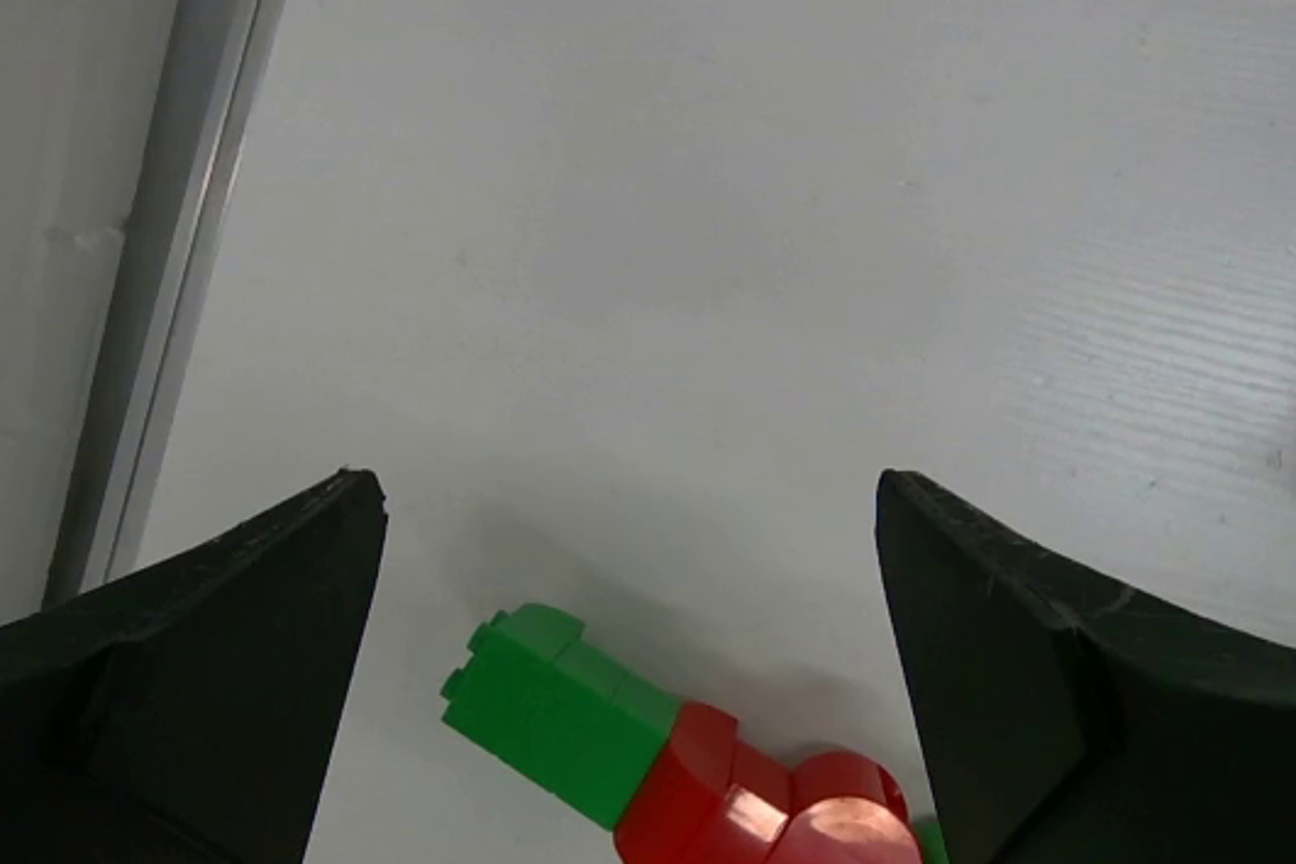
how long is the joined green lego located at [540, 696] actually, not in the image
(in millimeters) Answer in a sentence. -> In real life, the joined green lego located at [540, 696] is about 61 mm long.
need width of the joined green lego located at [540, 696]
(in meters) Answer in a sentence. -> The estimated width of the joined green lego located at [540, 696] is 0.041 m.
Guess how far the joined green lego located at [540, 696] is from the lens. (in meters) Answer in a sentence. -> The joined green lego located at [540, 696] has a depth from the camera of 0.269 m.
